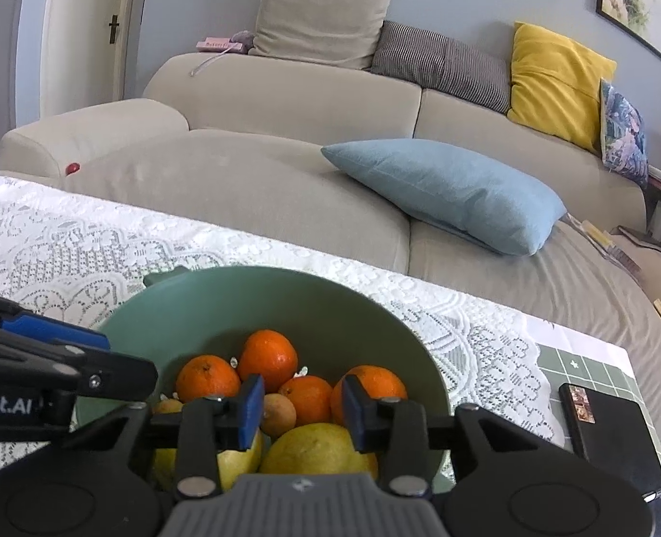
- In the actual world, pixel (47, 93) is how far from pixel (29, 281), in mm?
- approx. 2383 millimeters
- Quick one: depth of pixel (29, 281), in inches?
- approx. 11.7 inches
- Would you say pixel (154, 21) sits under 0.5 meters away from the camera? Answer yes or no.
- no
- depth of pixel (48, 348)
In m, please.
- approx. 0.081 meters
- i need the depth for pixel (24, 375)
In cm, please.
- approx. 6.0 centimeters
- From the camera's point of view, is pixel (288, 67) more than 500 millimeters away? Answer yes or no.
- yes
